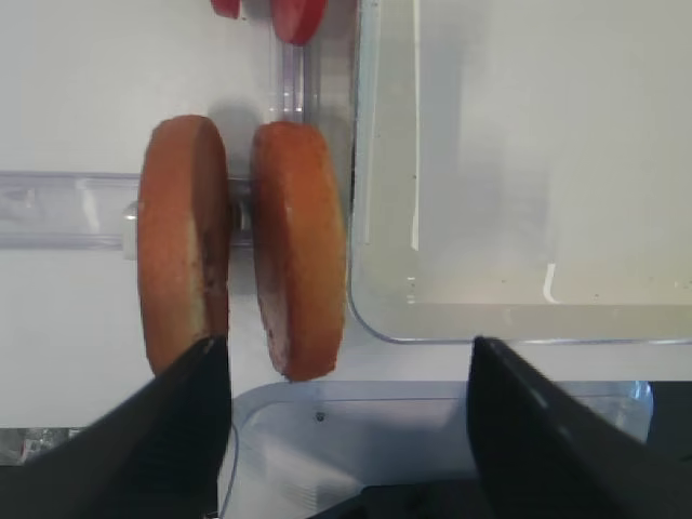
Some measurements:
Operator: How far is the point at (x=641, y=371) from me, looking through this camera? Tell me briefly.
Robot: Roughly 11.6 in from the viewpoint.
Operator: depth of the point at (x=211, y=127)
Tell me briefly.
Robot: 7.4 in.
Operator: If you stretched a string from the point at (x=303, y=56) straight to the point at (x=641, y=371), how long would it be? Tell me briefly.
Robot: Looks like 9.7 in.
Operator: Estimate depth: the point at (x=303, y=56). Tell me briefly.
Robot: It's 9.2 in away.
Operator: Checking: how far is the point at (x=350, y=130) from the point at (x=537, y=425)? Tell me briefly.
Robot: Approximately 7.1 in.
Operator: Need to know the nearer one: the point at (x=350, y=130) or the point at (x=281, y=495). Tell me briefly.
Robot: The point at (x=350, y=130) is nearer.
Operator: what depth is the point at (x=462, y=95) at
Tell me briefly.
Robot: It's about 9.6 in away.
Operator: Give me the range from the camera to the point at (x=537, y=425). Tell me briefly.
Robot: The depth is 3.3 in.
